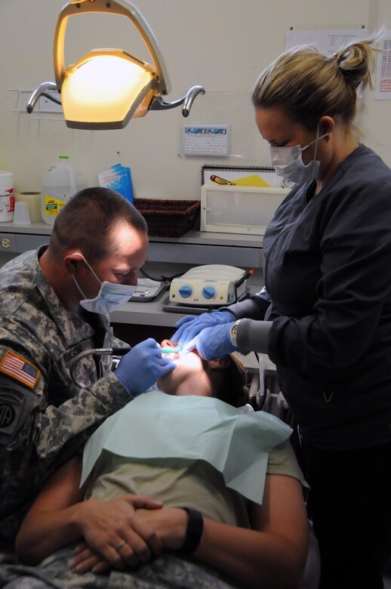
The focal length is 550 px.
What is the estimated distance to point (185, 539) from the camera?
45.1 inches

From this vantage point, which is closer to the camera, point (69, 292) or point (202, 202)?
point (69, 292)

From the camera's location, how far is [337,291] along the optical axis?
4.09ft

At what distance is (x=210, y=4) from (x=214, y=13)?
0.05 meters

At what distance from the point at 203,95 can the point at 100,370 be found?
5.69 ft

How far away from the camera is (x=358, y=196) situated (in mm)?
1259

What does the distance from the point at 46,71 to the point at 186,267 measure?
1.30 meters

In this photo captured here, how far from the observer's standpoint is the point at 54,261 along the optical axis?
60.3 inches

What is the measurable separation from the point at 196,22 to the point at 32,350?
210 cm

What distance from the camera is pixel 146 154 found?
9.87 feet

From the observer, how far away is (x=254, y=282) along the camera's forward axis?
117 inches

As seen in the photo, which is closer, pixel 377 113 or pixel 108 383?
pixel 108 383

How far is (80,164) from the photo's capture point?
3100 mm

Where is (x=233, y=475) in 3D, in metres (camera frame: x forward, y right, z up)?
(1.30, 0.09, -0.42)

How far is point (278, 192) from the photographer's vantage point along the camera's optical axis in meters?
2.76

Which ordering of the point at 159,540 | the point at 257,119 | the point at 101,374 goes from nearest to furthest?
the point at 159,540 < the point at 257,119 < the point at 101,374

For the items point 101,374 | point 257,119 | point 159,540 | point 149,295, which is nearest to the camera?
point 159,540

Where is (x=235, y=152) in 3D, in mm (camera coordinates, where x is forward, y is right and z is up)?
(2924, 213, 747)

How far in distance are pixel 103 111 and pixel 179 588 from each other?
1.00 meters

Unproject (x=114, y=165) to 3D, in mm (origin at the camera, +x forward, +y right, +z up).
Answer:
(3020, -442, 701)

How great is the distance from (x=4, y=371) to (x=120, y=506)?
1.31 feet

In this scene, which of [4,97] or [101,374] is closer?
[101,374]

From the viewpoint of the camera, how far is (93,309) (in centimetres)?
158
